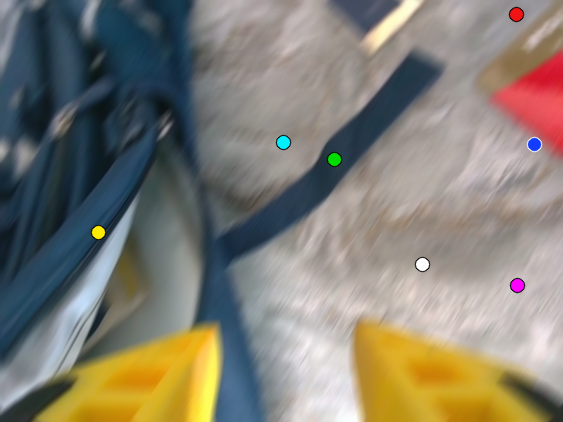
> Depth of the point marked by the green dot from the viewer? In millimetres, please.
219 millimetres
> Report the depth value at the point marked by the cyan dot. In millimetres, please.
239 millimetres
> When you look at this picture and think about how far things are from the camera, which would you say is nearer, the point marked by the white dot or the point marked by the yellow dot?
the point marked by the yellow dot
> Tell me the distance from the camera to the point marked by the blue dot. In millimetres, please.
171 millimetres
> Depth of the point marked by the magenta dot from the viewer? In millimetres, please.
172 millimetres
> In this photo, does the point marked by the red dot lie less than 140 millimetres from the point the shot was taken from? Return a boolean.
false
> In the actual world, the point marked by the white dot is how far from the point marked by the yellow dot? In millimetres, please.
173 millimetres
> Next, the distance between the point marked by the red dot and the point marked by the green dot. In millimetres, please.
120 millimetres
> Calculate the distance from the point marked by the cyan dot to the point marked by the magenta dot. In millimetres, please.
160 millimetres
